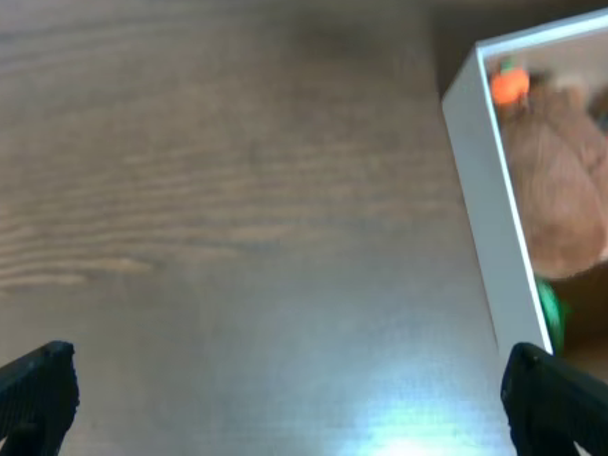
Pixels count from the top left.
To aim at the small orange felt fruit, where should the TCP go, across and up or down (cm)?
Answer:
13.1 centimetres right; 2.5 centimetres up
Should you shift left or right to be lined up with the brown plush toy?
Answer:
Right
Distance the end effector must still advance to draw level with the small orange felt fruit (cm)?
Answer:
About 19.1 centimetres
